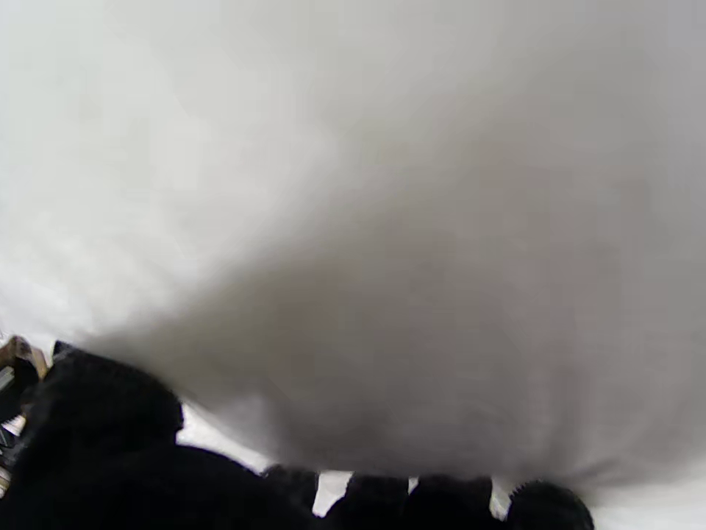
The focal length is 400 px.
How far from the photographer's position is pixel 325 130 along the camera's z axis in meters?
0.081

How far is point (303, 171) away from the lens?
85mm

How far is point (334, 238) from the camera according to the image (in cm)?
8.8

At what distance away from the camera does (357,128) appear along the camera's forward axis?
79 millimetres

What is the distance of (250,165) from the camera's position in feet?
0.289

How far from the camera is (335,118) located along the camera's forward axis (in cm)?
8.0

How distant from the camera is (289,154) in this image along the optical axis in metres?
0.085

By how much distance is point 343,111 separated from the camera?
0.259 feet

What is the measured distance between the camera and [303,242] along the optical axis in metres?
0.090
